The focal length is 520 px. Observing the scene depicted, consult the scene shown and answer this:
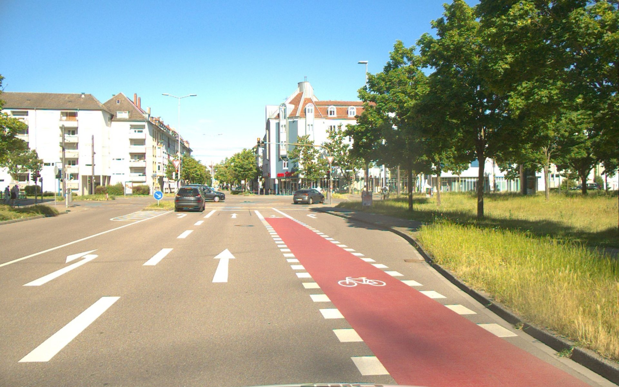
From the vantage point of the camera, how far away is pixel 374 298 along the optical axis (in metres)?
7.69

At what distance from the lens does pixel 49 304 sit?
722 cm

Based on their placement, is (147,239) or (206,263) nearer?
(206,263)

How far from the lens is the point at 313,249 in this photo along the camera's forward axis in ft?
46.2

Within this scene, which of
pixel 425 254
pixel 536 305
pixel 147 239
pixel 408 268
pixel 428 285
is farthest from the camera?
pixel 147 239

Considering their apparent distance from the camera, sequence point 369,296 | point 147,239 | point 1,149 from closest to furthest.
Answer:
1. point 369,296
2. point 147,239
3. point 1,149

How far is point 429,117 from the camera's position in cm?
1976

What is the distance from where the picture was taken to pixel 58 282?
8824 millimetres

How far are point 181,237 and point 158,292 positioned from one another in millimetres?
9340

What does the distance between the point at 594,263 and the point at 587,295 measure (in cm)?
212

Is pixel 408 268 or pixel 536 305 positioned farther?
pixel 408 268

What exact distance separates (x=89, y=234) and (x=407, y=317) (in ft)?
48.7

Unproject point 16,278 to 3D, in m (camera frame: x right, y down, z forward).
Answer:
(-5.26, 1.49, 9.19)

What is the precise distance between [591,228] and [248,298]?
13.2 metres

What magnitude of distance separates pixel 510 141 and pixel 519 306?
16.9 metres

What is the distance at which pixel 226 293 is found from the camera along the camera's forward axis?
7916 mm

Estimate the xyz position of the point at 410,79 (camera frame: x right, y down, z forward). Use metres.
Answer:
(5.70, -6.29, 30.97)

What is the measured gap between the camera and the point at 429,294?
8.02 m

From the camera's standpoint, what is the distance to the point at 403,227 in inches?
818

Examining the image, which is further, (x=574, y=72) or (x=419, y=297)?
(x=574, y=72)

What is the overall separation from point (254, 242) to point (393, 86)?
1807 centimetres

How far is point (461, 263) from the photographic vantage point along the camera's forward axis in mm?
9760

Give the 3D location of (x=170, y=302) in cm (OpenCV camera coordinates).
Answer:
(-203, 150, 732)
